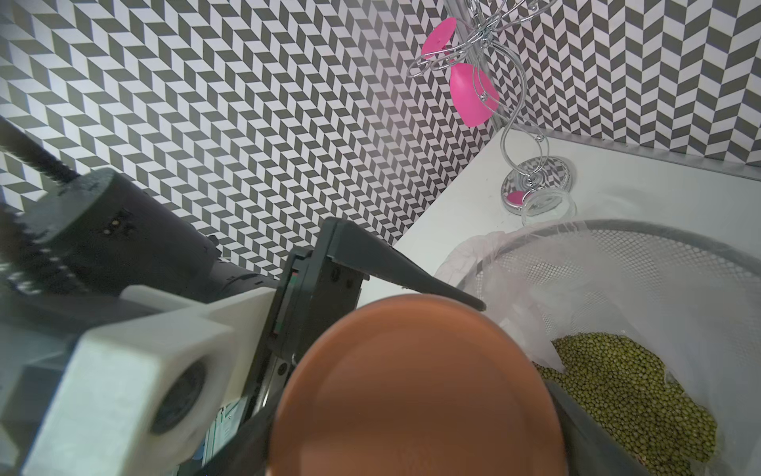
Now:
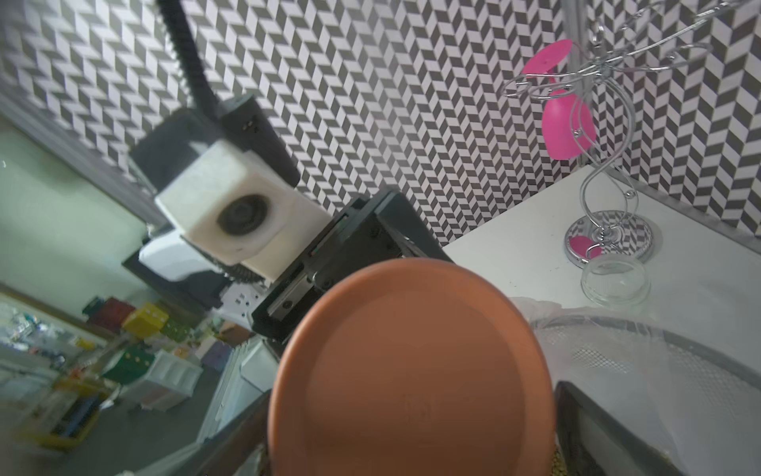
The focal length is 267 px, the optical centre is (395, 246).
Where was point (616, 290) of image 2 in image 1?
[554, 223]
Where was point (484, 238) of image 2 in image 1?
[432, 220]
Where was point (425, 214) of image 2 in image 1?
[372, 215]
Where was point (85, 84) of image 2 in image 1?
out of view
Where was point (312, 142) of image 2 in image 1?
[237, 172]
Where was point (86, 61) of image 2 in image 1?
out of view
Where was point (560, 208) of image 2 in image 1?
[490, 171]
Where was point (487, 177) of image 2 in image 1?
[420, 163]
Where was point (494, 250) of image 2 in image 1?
[445, 226]
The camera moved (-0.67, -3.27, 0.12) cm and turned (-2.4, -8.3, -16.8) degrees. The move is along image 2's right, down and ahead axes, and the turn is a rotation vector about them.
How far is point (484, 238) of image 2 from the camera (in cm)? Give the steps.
Same point in image 1: (432, 220)
Lens distortion: small
Without the rotation = (432, 220) rotated by (2.4, 8.3, 16.8) degrees = (480, 226)
Shift in y = 226 - 238 = -12 px
Pixels from centre = 226 - 246 = -20 px
Depth = (focal length · move down - pixels from centre · move ahead) / shift = (267 · (-3.27) - (-20) · 0.12) / (-12) = (-873.09 - (-2.4)) / (-12) = -870.69 / (-12) = 72.6 cm
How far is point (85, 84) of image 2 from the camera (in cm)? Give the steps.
Same point in image 1: out of view, so can't triangulate
Depth ≈ 48.7 cm
